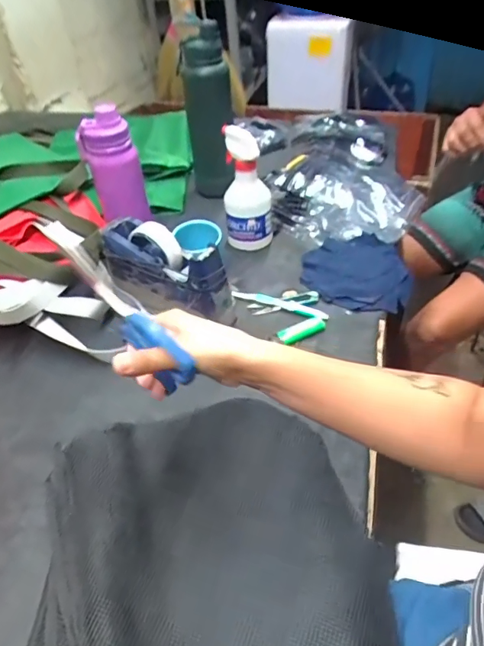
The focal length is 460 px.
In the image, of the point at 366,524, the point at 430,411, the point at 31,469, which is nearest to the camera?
the point at 430,411

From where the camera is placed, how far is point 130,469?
1.445 ft

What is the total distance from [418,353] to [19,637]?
0.865 m

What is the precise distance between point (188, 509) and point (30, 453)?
211 millimetres

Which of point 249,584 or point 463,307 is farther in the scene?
point 463,307

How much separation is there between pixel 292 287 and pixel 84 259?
1.233ft

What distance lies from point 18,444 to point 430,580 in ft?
1.724

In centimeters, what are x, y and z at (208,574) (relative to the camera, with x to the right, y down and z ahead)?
(-2.9, 21.7, 39.5)

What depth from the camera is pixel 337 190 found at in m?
0.854

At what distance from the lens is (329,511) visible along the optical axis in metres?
0.438

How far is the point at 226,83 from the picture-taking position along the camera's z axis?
831 mm

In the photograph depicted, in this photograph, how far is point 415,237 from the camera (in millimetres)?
1056

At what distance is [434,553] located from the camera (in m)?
0.586

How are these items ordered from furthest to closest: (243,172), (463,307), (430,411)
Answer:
(463,307)
(243,172)
(430,411)

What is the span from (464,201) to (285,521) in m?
1.119

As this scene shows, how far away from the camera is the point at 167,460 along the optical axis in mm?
455

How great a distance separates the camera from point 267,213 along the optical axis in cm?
76.9

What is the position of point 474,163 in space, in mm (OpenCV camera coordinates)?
(494, -340, 975)

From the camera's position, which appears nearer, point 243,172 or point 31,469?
point 31,469

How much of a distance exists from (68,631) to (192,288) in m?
0.383

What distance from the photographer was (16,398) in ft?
1.903

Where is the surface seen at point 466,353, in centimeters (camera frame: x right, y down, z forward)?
(81.1, 10.9, 166.0)

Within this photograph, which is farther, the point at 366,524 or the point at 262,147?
the point at 262,147
